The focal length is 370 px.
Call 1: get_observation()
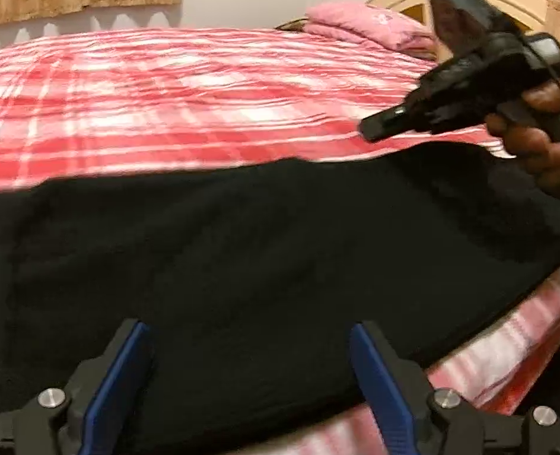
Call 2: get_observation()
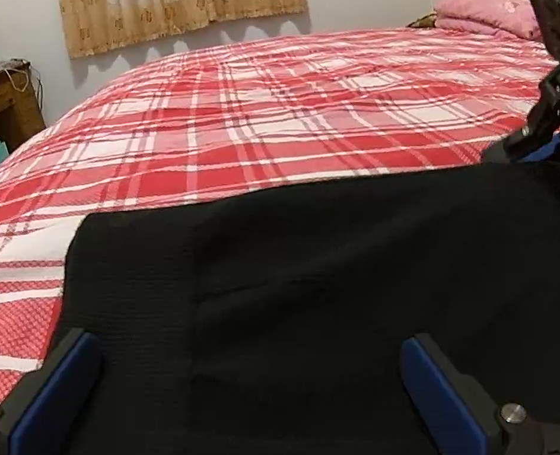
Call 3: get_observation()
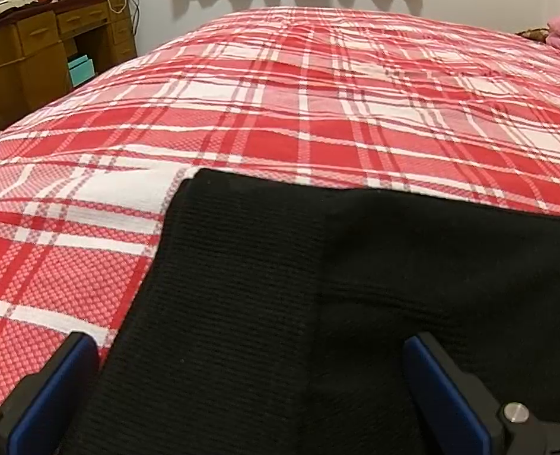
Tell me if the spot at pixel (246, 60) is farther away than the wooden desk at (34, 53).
no

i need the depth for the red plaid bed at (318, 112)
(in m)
About 0.262 m from the camera.

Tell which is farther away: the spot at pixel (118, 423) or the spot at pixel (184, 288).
The spot at pixel (184, 288) is farther.

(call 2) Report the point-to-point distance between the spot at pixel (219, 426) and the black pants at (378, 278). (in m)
About 0.073 m, straight-line.

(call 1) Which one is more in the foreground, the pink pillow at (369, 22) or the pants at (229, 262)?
The pants are closer to the camera.

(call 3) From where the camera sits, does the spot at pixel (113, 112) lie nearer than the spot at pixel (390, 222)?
no

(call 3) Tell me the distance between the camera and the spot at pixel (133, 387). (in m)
The camera is 0.080 m from the spot at pixel (133, 387).

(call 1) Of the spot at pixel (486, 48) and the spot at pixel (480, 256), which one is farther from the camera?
Farther: the spot at pixel (480, 256)

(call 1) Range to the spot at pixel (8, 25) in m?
It's roughly 1.439 m from the lens.

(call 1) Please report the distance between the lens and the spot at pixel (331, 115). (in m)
I'd say 0.416 m.

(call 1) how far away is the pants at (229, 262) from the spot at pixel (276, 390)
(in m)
approx 0.063 m

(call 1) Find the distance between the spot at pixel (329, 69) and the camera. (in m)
Depth: 0.702 m.

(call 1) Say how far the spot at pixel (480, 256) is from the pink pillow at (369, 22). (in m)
~1.497 m

